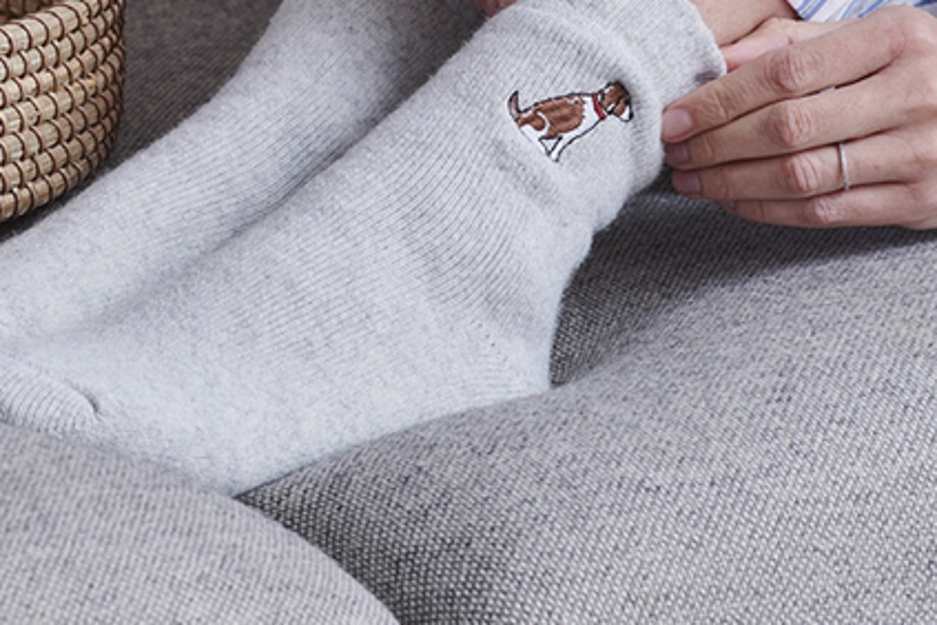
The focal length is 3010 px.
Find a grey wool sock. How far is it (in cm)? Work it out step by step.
Position in the image: (384, 249)
Edge pixels: (98, 442), (709, 36)
Size in the image = √((709 - 98)² + (442 - 36)²) = 734 px
True size ≈ 27.5 cm
Distance from the camera = focal length × true size / size in the image = 3010 × 27.5 / 734 = 112.8 cm
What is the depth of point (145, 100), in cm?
138.9
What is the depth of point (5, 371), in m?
1.062
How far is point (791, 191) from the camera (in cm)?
115.3
